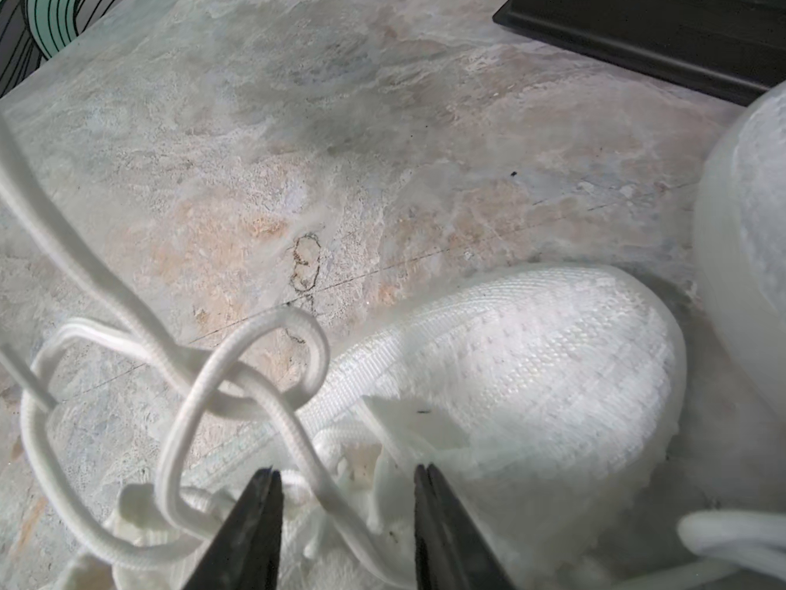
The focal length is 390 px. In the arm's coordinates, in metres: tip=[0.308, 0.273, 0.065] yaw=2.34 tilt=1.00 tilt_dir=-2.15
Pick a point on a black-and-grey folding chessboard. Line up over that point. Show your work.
Black-and-grey folding chessboard: pixel (716, 2)
Spot straight below the gripper: (361, 488)
Offset right in the image ≈ 0.143 m
Offset up in the image ≈ 0.156 m
Image right, in the arm's axes = (cos(yaw), sin(yaw)) = (cos(2.34), sin(2.34)) = (-0.696, 0.718)
Image up, in the arm's axes = (-sin(yaw), cos(yaw)) = (-0.718, -0.696)
Move = offset right · image right + offset up · image up = 0.143 · (-0.696, 0.718) + 0.156 · (-0.718, -0.696) = (-0.212, -0.006) m
New position = tip + move = (0.308, 0.273) + (-0.212, -0.006) = (0.096, 0.267) m
Length of the move = √((-0.212)² + (-0.006)²) = 0.212 m
Lined up before the move (within 0.02 m)? 0.212 ≥ 0.02, so no
